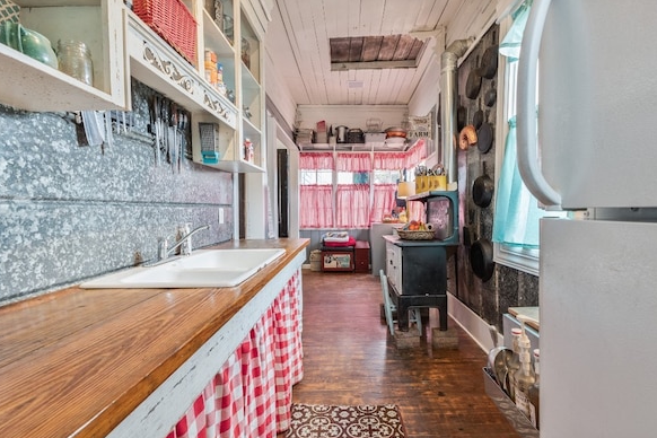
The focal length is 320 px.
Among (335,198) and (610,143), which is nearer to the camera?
(610,143)

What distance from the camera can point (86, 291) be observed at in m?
0.90

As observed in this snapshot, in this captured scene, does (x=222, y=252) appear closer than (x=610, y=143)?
No

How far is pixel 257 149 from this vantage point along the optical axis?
92.0 inches

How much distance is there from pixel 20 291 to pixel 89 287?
0.14 m

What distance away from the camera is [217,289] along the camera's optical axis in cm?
87

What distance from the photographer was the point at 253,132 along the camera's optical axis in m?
2.22

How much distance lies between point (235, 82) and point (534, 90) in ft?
5.26

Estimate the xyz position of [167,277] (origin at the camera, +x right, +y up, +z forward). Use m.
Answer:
(-0.61, -0.22, 1.23)

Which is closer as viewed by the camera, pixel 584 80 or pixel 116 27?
pixel 584 80

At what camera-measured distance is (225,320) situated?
0.68 m

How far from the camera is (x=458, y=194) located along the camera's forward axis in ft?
9.37

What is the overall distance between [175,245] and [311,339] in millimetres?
1647

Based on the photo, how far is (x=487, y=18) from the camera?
2387 millimetres

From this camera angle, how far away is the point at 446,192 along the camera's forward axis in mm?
2645

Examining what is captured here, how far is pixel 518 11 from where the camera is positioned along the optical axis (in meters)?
1.88

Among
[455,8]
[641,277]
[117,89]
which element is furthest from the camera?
[455,8]

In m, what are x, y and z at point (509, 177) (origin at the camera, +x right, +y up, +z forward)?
(1.11, 0.25, 1.92)

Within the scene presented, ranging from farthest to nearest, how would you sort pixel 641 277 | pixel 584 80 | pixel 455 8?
1. pixel 455 8
2. pixel 584 80
3. pixel 641 277

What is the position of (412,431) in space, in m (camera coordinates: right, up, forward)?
(0.42, -1.05, 1.56)

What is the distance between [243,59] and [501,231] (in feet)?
6.48

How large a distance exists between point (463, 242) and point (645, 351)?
101 inches

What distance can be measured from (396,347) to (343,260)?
2.94 meters
